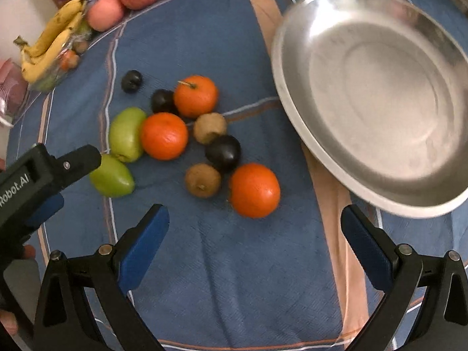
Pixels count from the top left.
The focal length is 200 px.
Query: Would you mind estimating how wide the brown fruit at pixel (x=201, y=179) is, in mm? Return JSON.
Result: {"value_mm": 26}
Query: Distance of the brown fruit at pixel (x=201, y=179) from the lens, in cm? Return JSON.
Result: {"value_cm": 13.4}
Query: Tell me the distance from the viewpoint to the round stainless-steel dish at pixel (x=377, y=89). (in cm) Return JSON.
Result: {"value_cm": 15.1}
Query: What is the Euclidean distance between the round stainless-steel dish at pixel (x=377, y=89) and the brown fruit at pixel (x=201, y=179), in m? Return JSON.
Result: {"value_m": 0.162}
